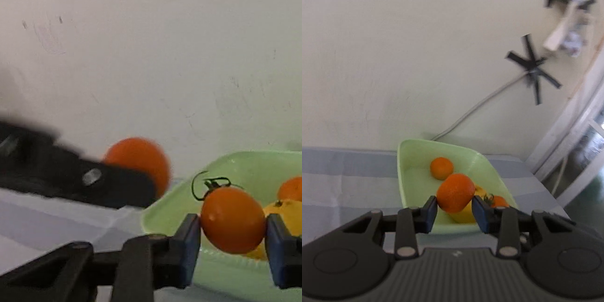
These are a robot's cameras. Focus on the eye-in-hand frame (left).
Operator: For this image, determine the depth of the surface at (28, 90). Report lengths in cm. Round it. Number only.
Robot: 52
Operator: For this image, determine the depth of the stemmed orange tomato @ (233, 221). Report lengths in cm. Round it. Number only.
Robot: 13
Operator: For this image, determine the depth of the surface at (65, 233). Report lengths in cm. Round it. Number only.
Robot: 36
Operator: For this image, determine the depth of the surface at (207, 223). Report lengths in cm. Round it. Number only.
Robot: 13
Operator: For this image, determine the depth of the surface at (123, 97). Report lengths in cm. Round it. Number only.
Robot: 43
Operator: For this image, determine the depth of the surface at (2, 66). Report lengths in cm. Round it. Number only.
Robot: 53
